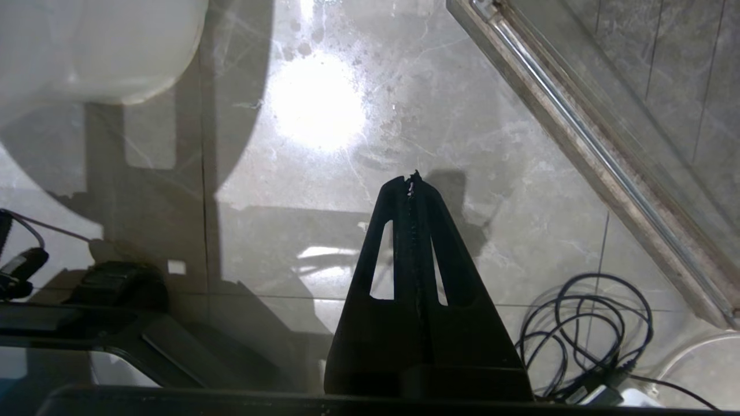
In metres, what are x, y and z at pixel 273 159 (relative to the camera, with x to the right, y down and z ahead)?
(-0.137, -0.068, 0.516)

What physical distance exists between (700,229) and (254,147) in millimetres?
589

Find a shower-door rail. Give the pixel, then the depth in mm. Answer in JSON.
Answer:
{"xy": [607, 162], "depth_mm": 464}

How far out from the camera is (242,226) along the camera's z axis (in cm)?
53.4

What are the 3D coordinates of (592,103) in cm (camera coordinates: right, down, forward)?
(27.4, -13.1, 46.5)

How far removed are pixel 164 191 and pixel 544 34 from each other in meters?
0.549

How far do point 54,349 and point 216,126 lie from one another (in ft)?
1.015

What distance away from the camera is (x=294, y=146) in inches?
20.16

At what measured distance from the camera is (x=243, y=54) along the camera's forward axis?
492 mm

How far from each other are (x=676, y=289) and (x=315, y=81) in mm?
585

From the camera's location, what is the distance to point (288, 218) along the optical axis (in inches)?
20.89

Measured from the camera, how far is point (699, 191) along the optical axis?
1.631ft

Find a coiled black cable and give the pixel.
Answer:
(583, 329)

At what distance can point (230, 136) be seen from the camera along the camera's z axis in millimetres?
512

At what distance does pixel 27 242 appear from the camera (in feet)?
1.777

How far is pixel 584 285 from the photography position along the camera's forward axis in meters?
0.532
